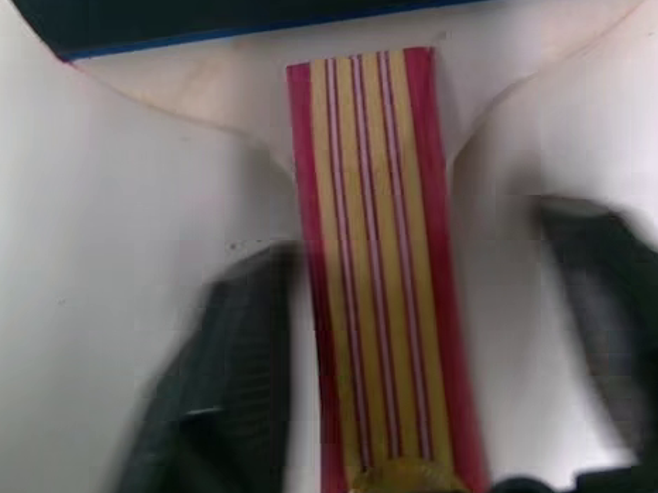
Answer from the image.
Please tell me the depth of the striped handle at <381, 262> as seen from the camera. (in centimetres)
Somewhere near 9.1 cm.
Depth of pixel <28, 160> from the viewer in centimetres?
Somewhere near 12.2 cm.
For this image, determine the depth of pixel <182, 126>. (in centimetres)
11.9 cm or so.
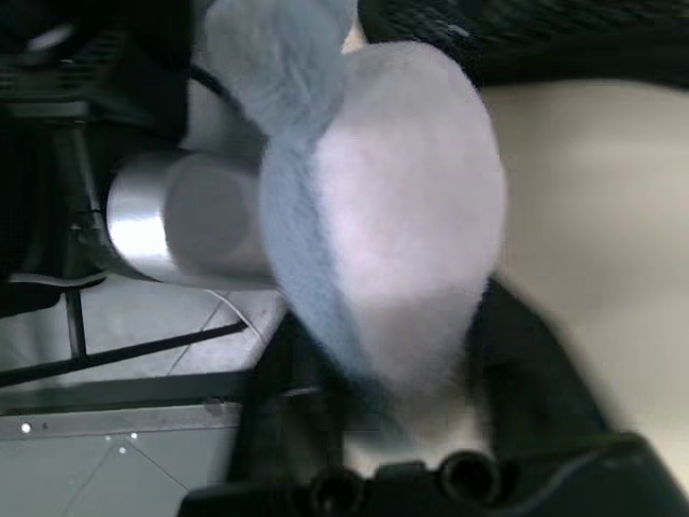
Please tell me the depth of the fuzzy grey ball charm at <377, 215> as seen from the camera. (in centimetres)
Somewhere near 5.6 cm.
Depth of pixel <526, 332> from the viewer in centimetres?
Somewhere near 6.4 cm.
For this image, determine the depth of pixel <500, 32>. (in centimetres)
13.7 cm or so.
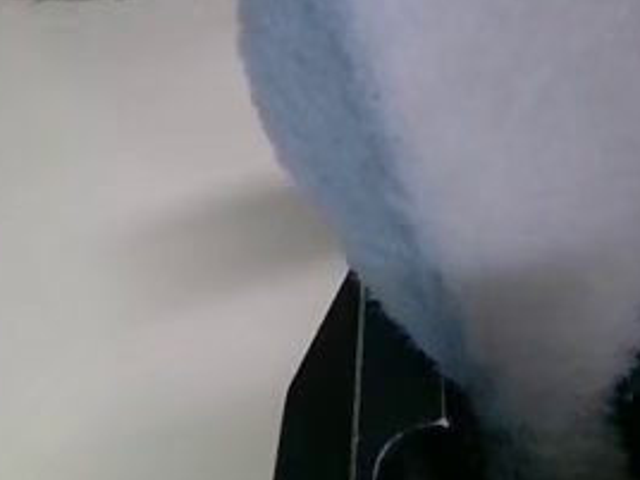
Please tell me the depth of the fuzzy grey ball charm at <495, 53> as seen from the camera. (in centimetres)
Somewhere near 5.6 cm.
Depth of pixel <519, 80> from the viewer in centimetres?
Somewhere near 5.7 cm.
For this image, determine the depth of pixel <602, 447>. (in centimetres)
6.5 cm or so.
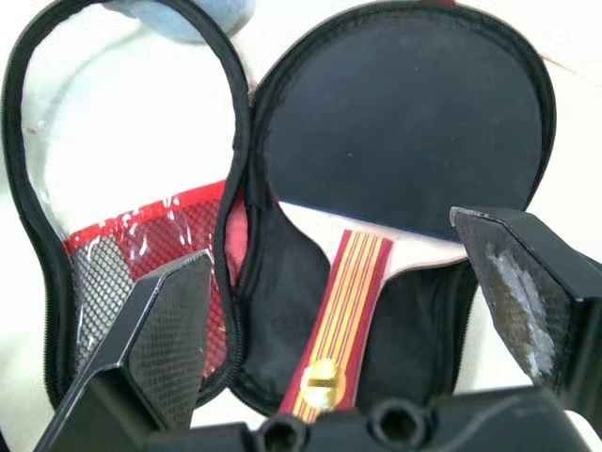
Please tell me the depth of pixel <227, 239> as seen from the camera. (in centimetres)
Somewhere near 20.7 cm.
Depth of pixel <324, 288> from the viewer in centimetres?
Somewhere near 18.5 cm.
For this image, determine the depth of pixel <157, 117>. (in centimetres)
24.7 cm or so.
